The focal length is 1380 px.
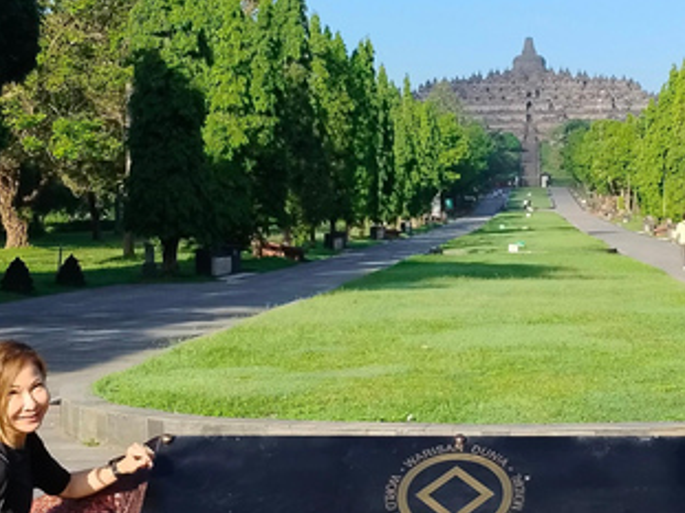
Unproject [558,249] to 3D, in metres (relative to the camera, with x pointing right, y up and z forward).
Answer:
(7.18, 0.22, 45.53)

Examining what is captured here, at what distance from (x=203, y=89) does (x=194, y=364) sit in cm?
2258

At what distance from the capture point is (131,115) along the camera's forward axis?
34671mm

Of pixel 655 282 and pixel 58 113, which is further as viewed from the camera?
pixel 58 113

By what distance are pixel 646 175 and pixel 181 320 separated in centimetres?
5637

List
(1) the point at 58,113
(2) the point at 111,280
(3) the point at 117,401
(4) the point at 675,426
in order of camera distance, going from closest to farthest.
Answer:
1. (4) the point at 675,426
2. (3) the point at 117,401
3. (2) the point at 111,280
4. (1) the point at 58,113

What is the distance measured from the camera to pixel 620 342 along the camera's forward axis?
15154 mm

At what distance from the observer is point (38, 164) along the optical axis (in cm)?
4746

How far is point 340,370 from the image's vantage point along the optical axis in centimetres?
1280

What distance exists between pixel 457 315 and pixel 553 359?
5848mm

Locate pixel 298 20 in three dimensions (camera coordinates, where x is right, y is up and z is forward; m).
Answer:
(-1.54, 8.37, 49.25)

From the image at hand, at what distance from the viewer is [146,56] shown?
3466cm

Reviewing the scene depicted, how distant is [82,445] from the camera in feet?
33.6

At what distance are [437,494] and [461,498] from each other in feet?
0.21

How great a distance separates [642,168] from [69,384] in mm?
67145

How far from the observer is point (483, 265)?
3505cm

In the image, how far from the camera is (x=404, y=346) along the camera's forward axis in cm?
1506

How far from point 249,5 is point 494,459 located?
50.5 metres

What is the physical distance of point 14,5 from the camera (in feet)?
95.4

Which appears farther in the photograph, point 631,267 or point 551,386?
point 631,267

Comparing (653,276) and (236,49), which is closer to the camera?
(653,276)

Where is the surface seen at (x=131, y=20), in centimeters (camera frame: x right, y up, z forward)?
(-531, 597, 3547)

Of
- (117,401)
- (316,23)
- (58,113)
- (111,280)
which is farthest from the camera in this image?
(316,23)
